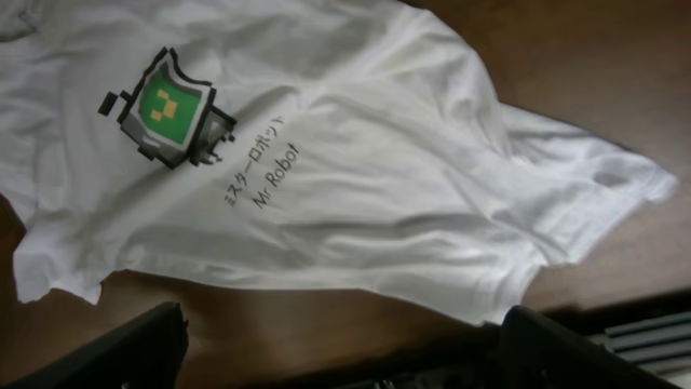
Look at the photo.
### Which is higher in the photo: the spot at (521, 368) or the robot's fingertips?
The robot's fingertips

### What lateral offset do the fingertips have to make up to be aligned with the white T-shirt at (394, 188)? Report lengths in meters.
Right by 0.050 meters

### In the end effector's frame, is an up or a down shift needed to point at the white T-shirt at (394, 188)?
Down

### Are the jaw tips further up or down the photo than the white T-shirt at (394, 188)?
Down

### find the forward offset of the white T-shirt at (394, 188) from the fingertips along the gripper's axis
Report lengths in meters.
0.246 meters

